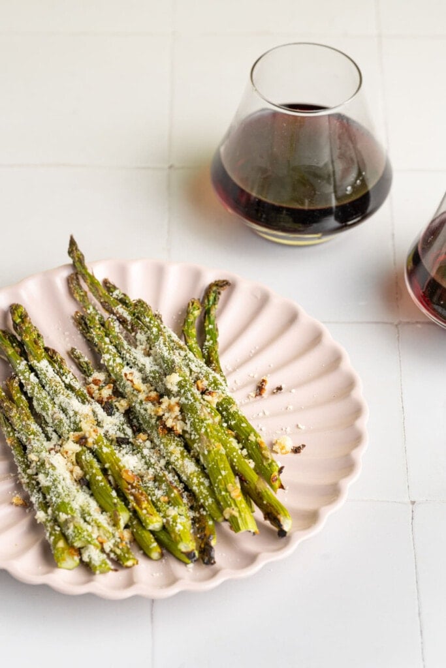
The camera is separated from the asparagus stalk near [204, 447] by 636 mm.
The asparagus stalk near [204, 447] measures 10 mm across.
The camera is separated from the stemless wine glass near [301, 149] by 715 mm.
A grasp on the stemless wine glass near [301, 149] requires a jaw opening of about 99 mm.
The real-world distance between the stemless wine glass near [301, 149] and the asparagus stalk near [204, 447] is approximately 192 mm.
From the lens, the wine glass rim near [315, 110] is about 712 mm away.
